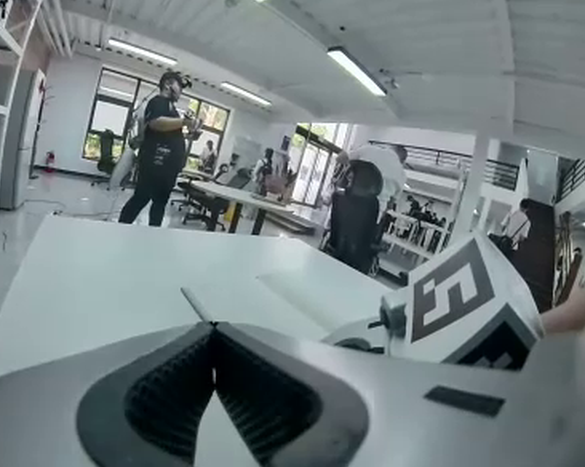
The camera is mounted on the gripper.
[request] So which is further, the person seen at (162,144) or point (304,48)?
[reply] Point (304,48).
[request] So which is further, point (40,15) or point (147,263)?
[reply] Point (40,15).
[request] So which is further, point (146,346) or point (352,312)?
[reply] Point (352,312).
